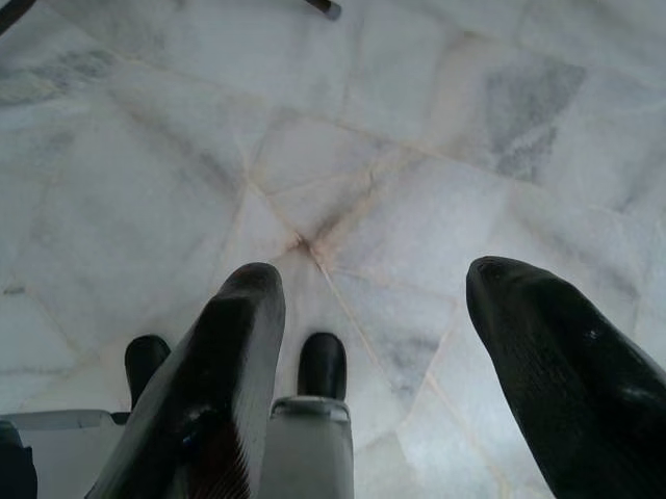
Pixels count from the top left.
What distance is the spot at pixel (72, 150) from the camera at? Round it.
=> 27 inches
What's the depth to the spot at pixel (370, 254)? Round it.
=> 26 inches
Tell me the distance from the camera to the spot at pixel (423, 284). Round it.
=> 26 inches
